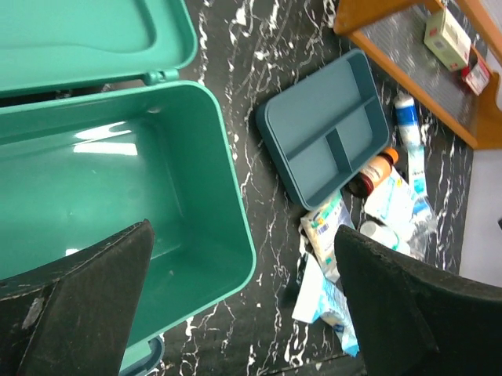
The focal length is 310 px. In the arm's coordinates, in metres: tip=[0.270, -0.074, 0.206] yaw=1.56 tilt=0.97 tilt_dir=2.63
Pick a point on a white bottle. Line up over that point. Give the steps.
White bottle: at (380, 234)
Spot straight below the gripper: (135, 199)
Gap right in the image: about 0.362 m
Gap up in the image: about -0.069 m
Image right, in the arm's axes = (cos(yaw), sin(yaw)) = (cos(1.56), sin(1.56)) = (0.011, 1.000)
Image up, in the arm's axes = (-sin(yaw), cos(yaw)) = (-1.000, 0.011)
Move = gap right * image right + gap up * image up = 0.362 * (0.011, 1.000) + (-0.069) * (-1.000, 0.011) = (0.073, 0.361) m
New position = tip + move = (0.270, -0.074) + (0.073, 0.361) = (0.343, 0.287) m
Length of the move = sqrt(0.073^2 + 0.361^2) = 0.368 m
Already lined up (within 0.02 m)? 0.368 >= 0.02, so no
